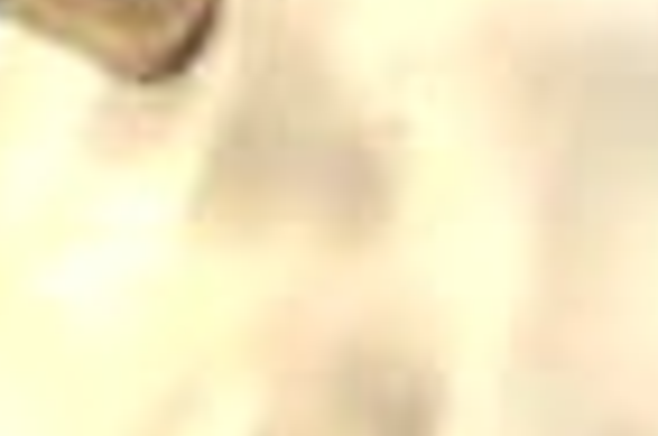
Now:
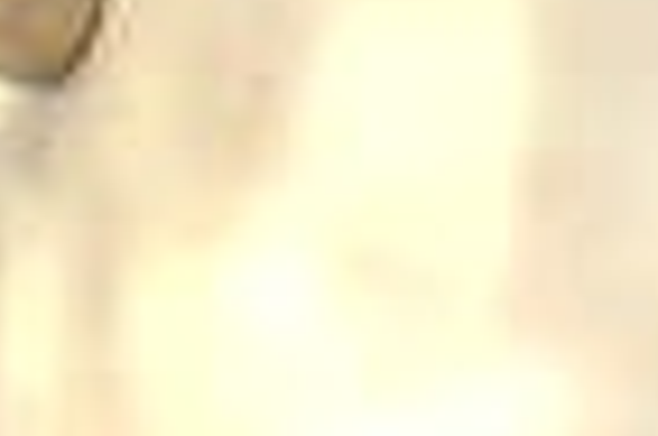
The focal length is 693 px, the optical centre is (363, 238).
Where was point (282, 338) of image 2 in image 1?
[384, 378]
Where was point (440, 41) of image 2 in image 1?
[582, 119]
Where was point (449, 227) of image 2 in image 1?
[575, 299]
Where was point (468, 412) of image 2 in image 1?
out of view
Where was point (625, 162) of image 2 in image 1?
out of view
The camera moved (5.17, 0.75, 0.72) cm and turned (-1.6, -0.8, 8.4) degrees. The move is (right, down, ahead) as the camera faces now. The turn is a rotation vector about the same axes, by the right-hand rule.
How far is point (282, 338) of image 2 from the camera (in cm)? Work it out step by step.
Match in image 1: (384, 378)
Lens distortion: small
Corrected for the turn = (384, 378) rotated by (1.6, 0.8, -8.4) degrees = (412, 353)
Disparity in x = 412 - 282 = 130 px
Pixels from centre = 412 - 363 = 49 px
Depth = (focal length * move right - pixels from centre * move ahead) / disparity = (693 * 5.17 - 49 * 0.72) / 130 = (3582.81 - 35.28) / 130 = 3547.53 / 130 = 27.3 cm
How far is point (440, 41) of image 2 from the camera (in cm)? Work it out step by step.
Match in image 1: (582, 119)
Lens distortion: too large to triangulate
Depth: about 24.9 cm
